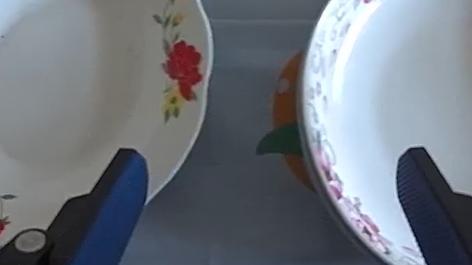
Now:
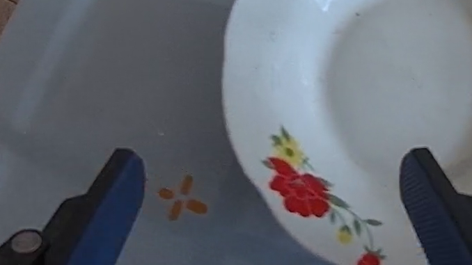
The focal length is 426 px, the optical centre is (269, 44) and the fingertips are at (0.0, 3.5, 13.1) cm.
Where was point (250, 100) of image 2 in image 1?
out of view
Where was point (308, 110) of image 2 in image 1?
out of view
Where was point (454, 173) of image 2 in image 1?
[85, 147]
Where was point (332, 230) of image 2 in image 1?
out of view
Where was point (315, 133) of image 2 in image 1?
out of view
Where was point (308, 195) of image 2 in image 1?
out of view
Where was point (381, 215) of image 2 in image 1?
[18, 190]
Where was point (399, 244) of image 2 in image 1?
[25, 211]
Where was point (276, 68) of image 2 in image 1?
out of view
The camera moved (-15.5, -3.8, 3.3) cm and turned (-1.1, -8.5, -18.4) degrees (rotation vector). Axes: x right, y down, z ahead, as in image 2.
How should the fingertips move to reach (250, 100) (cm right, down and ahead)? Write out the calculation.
Same point in image 1: out of view, so can't triangulate
Depth ≈ 15.9 cm
Right of the camera = (x - centre x) * depth / focal length = (250 - 269) * 15.9 / 426 = -0.7 cm
Down from the camera = (y - centre y) * depth / focal length = (100 - 44) * 15.9 / 426 = 2.1 cm
Offset = (right, down, depth) - fingertips = (-0.7, 2.1, 15.9) - (0.0, 3.5, 13.1) = (-0.7, -1.4, 2.8) cm
Would closing now pinch that exact spot? no
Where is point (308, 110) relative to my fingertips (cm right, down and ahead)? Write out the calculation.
Same point in image 1: out of view, so can't triangulate
Depth ≈ 17.6 cm
Right of the camera = (x - centre x) * depth / focal length = (308 - 269) * 17.6 / 426 = 1.6 cm
Down from the camera = (y - centre y) * depth / focal length = (110 - 44) * 17.6 / 426 = 2.7 cm
Offset = (right, down, depth) - fingertips = (1.6, 2.7, 17.6) - (0.0, 3.5, 13.1) = (1.6, -0.8, 4.5) cm
Would closing now pinch that exact spot? no
